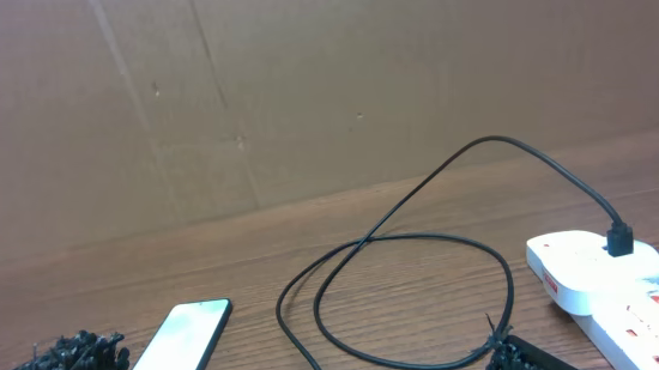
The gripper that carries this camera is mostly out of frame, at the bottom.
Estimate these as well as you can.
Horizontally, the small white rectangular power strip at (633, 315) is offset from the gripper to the right.
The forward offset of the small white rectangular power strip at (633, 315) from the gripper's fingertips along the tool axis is 0.140m.
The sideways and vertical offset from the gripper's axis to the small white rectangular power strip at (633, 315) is 0.223m right and 0.102m down.
